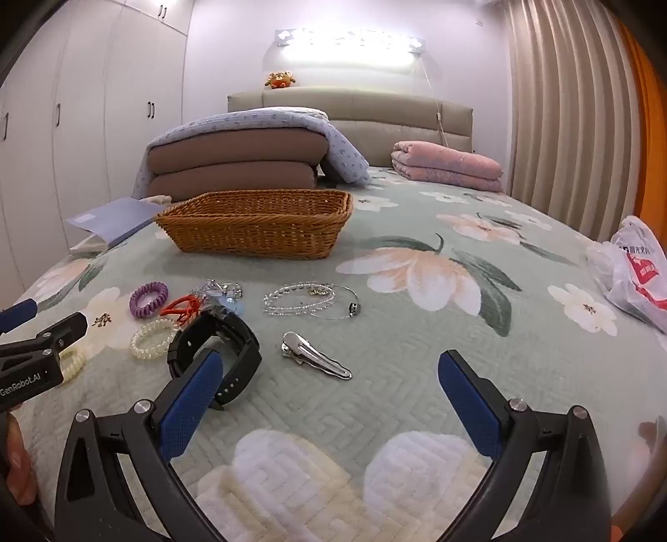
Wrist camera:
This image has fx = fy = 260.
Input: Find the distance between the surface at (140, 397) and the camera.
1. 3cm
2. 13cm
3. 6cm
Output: 2.
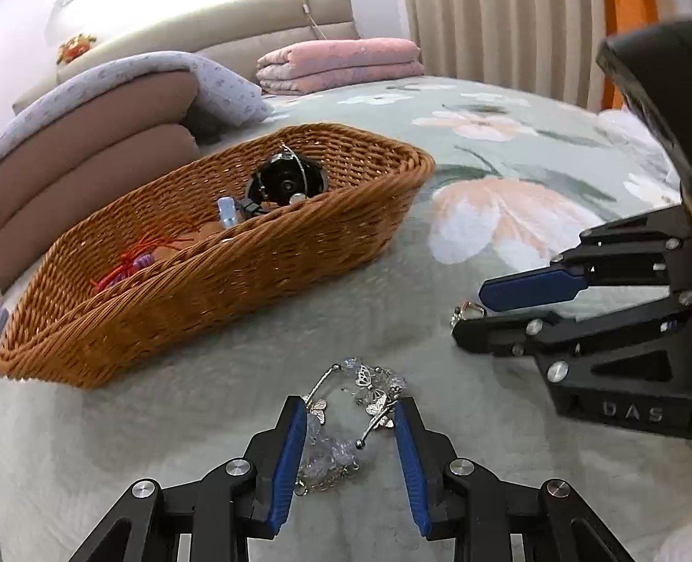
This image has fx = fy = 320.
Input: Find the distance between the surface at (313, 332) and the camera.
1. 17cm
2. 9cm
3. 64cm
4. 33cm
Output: 1.
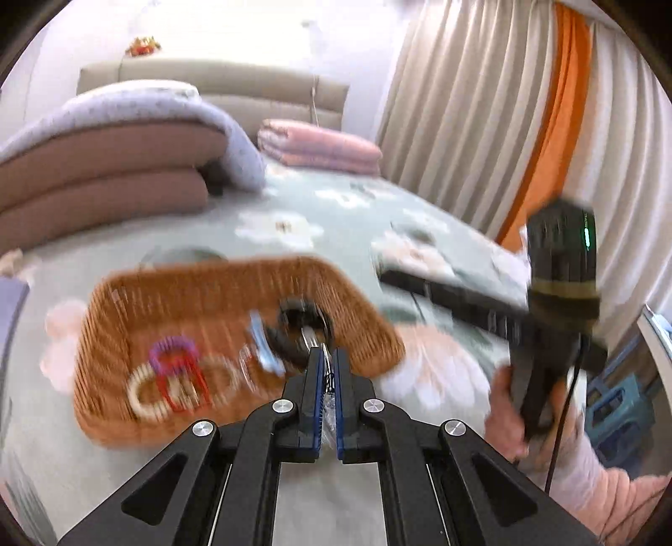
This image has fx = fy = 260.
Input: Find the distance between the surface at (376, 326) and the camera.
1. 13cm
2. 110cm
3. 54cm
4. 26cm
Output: 4.
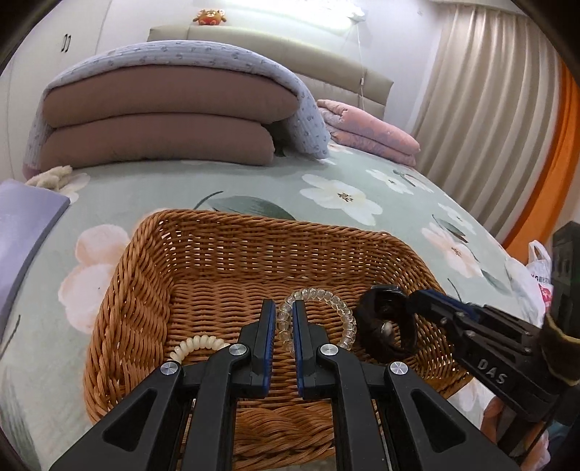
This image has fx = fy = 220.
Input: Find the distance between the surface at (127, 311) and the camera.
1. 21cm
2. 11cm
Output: 2.
